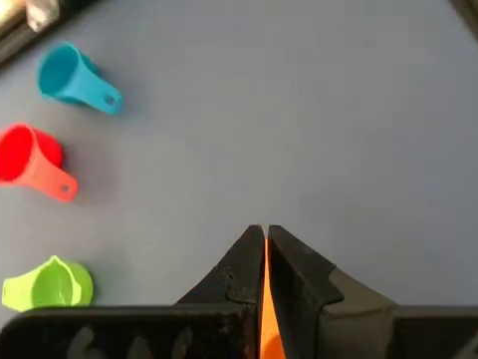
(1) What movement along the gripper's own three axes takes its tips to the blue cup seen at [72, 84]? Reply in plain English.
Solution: It's 20.0 centimetres to the left, 3.6 centimetres up and 28.8 centimetres forward.
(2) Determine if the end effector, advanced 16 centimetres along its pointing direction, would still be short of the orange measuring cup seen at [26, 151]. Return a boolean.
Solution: true
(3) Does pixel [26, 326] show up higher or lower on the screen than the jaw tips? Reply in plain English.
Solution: Pixel [26, 326] is lower in the shot.
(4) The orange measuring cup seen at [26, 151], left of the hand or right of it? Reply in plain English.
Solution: The answer is left.
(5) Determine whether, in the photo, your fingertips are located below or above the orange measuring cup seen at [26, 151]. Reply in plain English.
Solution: The fingertips appear below the orange measuring cup seen at [26, 151] in the photo.
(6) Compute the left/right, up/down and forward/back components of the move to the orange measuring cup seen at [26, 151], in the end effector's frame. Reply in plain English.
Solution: In the gripper frame, the offset from the fingertips to the orange measuring cup seen at [26, 151] is 26.2 centimetres to the left, 3.9 centimetres down and 27.6 centimetres forward.
